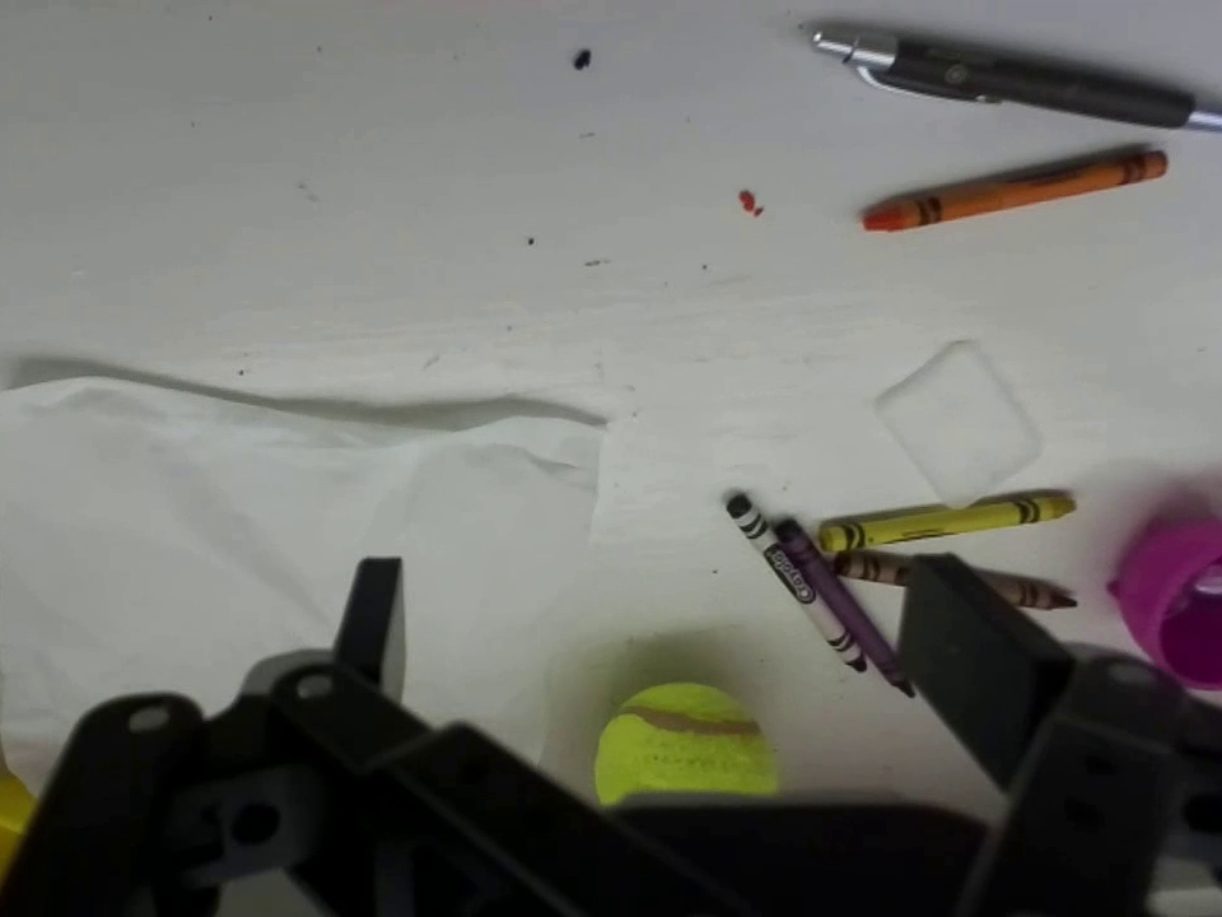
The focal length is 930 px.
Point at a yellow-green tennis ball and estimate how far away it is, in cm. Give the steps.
Position in the image: (682, 740)
Endpoints: (599, 747), (762, 736)
Size in pixels = √((762 − 599)² + (747 − 736)²) = 163 px
Real size ≈ 5.7 cm
Depth = focal length × real size ÷ size in pixels = 930 × 5.7 ÷ 163 = 32.5 cm
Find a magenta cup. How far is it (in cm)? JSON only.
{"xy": [1203, 581], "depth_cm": 33.5}
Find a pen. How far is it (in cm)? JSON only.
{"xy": [738, 504], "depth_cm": 32.7}
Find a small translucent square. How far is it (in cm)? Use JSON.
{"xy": [954, 415], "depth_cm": 31.7}
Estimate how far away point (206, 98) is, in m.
0.276
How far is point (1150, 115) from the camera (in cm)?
27.3
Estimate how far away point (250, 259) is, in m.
0.294
